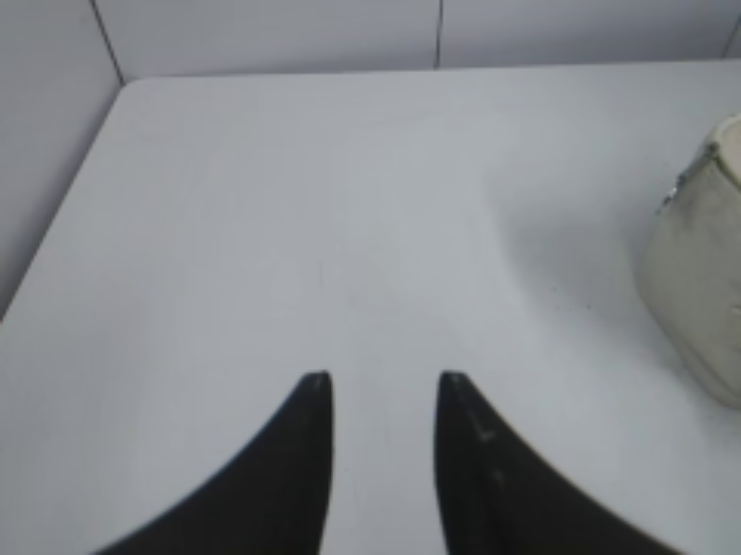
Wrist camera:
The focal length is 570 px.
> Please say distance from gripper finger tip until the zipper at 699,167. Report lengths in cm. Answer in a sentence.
It's 33 cm.
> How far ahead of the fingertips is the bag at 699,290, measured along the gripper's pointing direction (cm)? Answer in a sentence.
The bag at 699,290 is 25 cm ahead.
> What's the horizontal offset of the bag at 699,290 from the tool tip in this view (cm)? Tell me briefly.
Estimate: 21 cm right.
